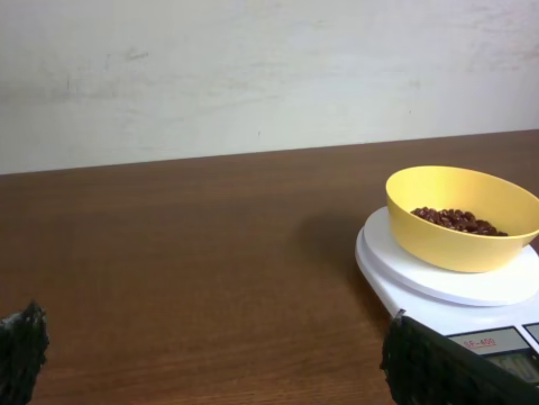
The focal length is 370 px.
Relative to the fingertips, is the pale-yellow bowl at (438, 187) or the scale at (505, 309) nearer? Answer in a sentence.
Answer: The scale, it's closer.
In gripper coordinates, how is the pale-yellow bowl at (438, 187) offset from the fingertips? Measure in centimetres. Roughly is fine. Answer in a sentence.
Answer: The gripper should go 22cm right, 7cm down and 26cm forward.
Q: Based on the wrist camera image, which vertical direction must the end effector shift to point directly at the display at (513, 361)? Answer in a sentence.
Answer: I'd say down.
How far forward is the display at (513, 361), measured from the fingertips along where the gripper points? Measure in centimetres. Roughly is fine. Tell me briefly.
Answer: Approximately 11cm.
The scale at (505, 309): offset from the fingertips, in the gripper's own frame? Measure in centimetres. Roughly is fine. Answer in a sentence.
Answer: The TCP reaches the scale at (505, 309) after a tool-frame translation of 22cm right, 13cm down and 15cm forward.
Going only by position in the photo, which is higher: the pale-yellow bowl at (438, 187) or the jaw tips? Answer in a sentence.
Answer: In the photo, the pale-yellow bowl at (438, 187) appears higher than the jaw tips.
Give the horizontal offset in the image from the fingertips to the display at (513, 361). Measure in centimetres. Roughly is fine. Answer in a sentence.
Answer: It's 20cm right.
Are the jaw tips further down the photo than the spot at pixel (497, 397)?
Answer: No.
